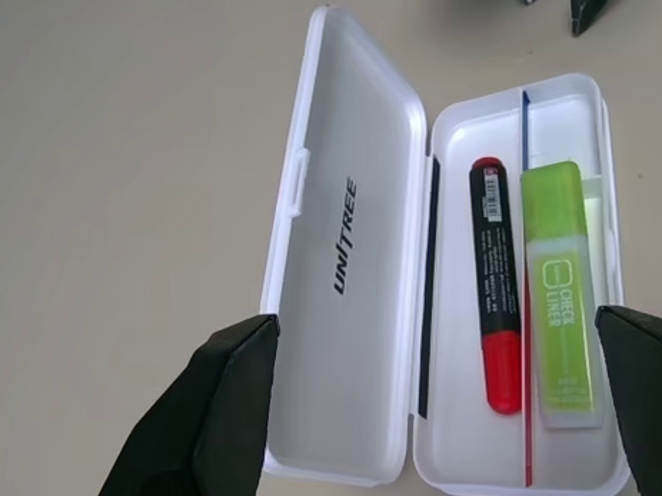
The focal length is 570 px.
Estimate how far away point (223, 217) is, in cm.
36.4
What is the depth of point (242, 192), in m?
0.366
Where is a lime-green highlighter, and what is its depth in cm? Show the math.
Location: (558, 293)
Edge pixels: (551, 165), (570, 429)
Size in the image = sqrt((570 - 551)**2 + (429 - 165)**2) = 265 px
Physical size ~ 11.1 cm
Distance = focal length * physical size / size in the image = 570 * 11.1 / 265 = 23.9 cm
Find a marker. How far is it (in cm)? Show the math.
Location: (496, 288)
Edge pixels: (478, 288), (516, 285)
Size in the image = sqrt((516 - 478)**2 + (288 - 285)**2) = 38 px
Physical size ~ 1.7 cm
Distance = focal length * physical size / size in the image = 570 * 1.7 / 38 = 25.5 cm
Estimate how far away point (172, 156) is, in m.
0.414
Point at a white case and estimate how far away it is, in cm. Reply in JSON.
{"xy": [346, 266], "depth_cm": 23.6}
